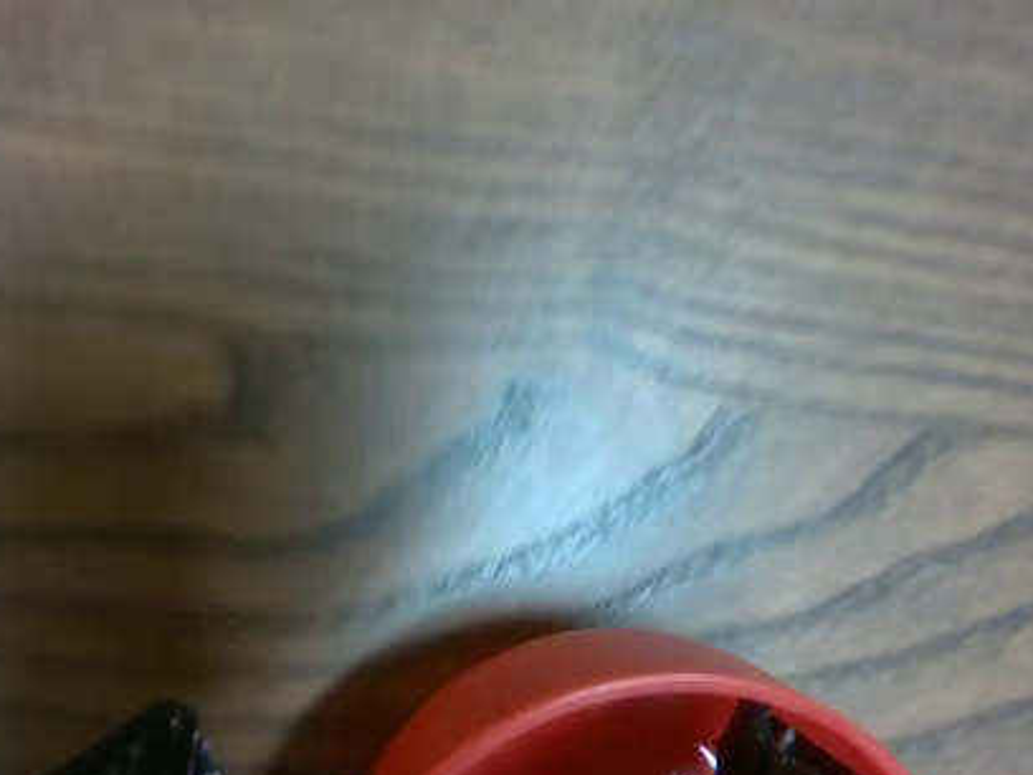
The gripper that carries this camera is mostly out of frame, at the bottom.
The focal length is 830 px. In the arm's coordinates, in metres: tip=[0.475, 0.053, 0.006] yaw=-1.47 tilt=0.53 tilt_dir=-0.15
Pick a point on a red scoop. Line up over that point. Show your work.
Red scoop: pixel (611, 723)
Spot straight below the gripper: (466, 749)
Offset right in the picture ≈ 0.019 m
Offset up in the picture ≈ 0.001 m
Picture right, in the arm's axes = (cos(yaw), sin(yaw)) = (cos(-1.47), sin(-1.47)) = (0.101, -0.995)
Picture up, in the arm's axes = (-sin(yaw), cos(yaw)) = (0.995, 0.101)
Move = offset right × picture right + offset up × picture up = 0.019 × (0.101, -0.995) + 0.001 × (0.995, 0.101) = (0.003, -0.019) m
Goal = tip + move = (0.475, 0.053) + (0.003, -0.019) = (0.478, 0.034) m
Length of the move = √(0.003² + (-0.019)²) = 0.019 m
Lined up before moving (within 0.02 m)? 0.019 < 0.02, so yes
